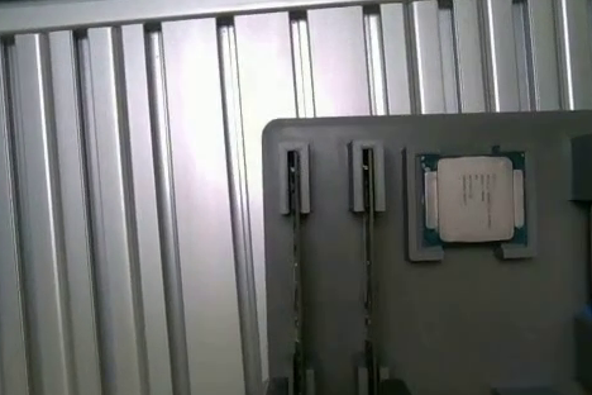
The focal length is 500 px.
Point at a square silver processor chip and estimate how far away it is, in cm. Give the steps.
Pixel: (472, 190)
Opposite edges: (469, 157), (475, 242)
Size in the image = √((475 − 469)² + (242 − 157)²) = 85 px
Physical size ≈ 4.2 cm
Distance from the camera = focal length × physical size / size in the image = 500 × 4.2 / 85 = 24.7 cm
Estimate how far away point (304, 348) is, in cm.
25.7
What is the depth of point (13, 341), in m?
0.272
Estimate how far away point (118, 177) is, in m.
0.272
